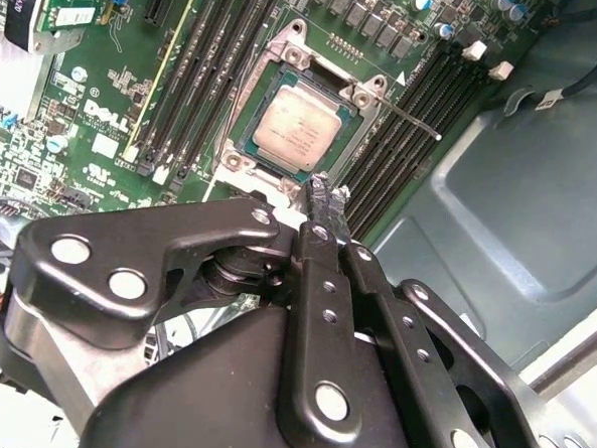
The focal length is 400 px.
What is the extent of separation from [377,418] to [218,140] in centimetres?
19.8

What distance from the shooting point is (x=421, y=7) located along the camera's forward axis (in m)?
0.207

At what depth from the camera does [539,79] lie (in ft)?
0.704

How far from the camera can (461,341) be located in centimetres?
10.9

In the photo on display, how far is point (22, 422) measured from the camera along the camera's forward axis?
23.6 centimetres

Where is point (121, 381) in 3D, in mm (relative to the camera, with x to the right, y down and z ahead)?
(-29, 25, 63)

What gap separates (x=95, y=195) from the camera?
25.5cm

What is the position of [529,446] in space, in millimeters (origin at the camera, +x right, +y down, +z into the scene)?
(48, 46, 83)

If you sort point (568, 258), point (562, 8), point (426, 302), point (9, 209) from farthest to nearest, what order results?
point (9, 209) → point (562, 8) → point (568, 258) → point (426, 302)

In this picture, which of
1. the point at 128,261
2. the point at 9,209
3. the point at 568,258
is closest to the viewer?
the point at 128,261

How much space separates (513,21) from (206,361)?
0.245 metres

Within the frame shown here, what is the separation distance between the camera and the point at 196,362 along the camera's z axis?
0.216 ft

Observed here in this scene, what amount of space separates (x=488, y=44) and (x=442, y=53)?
24 millimetres

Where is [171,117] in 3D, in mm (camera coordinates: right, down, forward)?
(-74, -62, 229)

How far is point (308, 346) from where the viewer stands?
7.3 centimetres

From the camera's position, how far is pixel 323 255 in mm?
113

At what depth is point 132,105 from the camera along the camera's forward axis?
0.751ft

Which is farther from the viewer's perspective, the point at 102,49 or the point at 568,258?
the point at 102,49

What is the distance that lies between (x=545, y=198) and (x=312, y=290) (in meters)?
0.144

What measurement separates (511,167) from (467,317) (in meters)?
0.083

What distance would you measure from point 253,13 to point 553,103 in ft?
0.521

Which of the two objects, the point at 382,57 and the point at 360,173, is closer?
the point at 382,57

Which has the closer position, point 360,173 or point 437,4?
point 437,4
